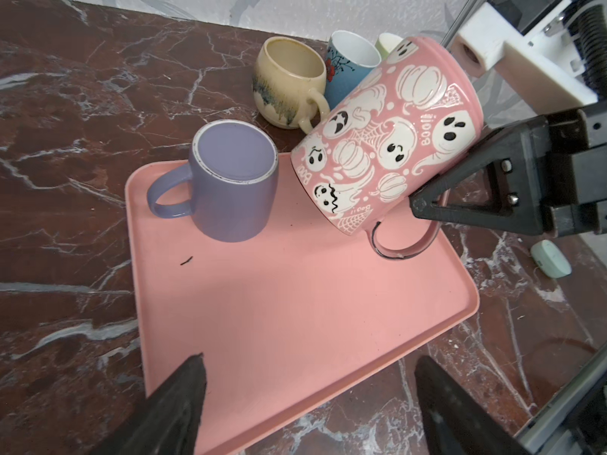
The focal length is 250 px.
Measured from the camera, is point (429, 305) farther than point (356, 148)? Answer: Yep.
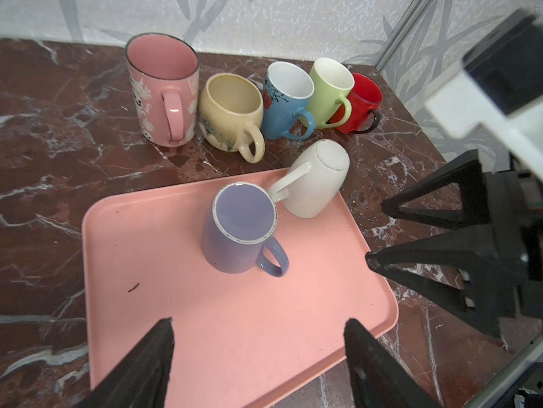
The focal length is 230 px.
Measured from the camera, is point (102, 183) farther than point (88, 312)? Answer: Yep.
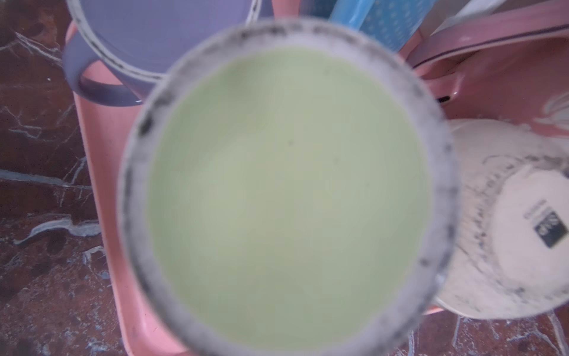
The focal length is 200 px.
Measured from the camera, is point (68, 275) farther than point (155, 55)? Answer: Yep.
